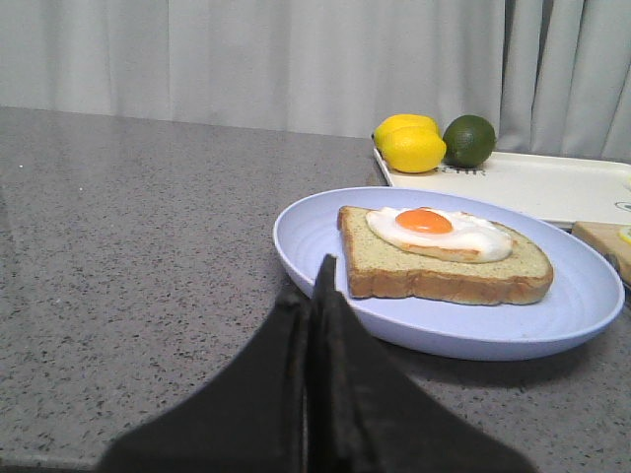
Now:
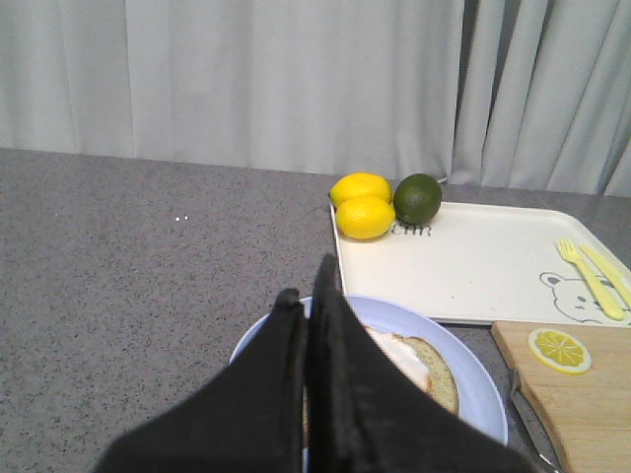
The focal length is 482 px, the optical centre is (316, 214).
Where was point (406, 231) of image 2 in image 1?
[458, 171]
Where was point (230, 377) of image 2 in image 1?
on the gripper
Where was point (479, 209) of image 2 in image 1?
[535, 160]
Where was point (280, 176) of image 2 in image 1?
[318, 138]
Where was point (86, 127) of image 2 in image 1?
[123, 88]
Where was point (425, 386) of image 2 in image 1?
[509, 246]
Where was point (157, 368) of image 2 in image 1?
[194, 243]
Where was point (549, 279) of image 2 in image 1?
[626, 206]
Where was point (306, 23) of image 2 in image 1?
out of view
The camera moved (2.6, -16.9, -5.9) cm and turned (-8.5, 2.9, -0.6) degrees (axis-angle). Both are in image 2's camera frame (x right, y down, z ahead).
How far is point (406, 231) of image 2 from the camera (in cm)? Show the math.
Same point in image 1: (458, 171)
Lens distortion: small
With the camera's turn undone = (458, 171) rotated by (8.5, -2.9, 0.6) degrees = (436, 100)
Parallax in y = 100 - 231 = -131 px
Pixels from centre = 100 - 214 = -114 px
Depth = (focal length * move down - pixels from centre * move ahead) / parallax = (482 * (-16.9) - (-114) * (-5.9)) / (-131) = (-8145.8 - 672.6) / (-131) = -8818.4 / (-131) = 67.3 cm
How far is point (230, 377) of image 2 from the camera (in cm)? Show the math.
Same point in image 1: it moves with the camera, so can't triangulate
Depth ~ 7.3 cm
